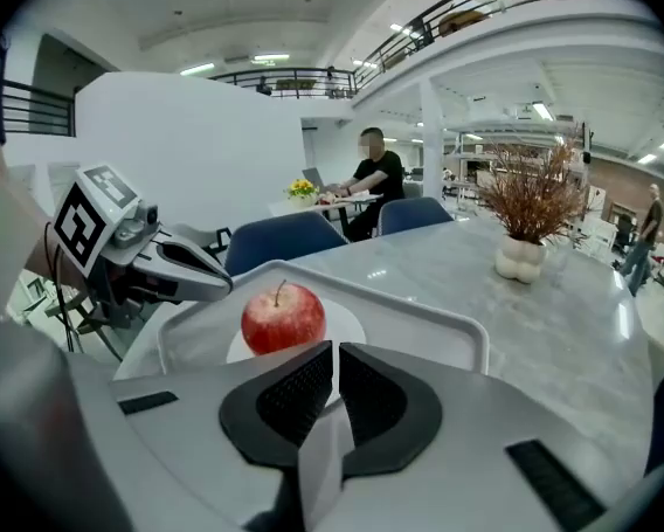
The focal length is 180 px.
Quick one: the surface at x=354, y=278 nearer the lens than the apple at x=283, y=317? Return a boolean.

false

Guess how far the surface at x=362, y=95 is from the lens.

approx. 2797 millimeters

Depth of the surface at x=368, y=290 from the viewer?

approx. 250 millimeters

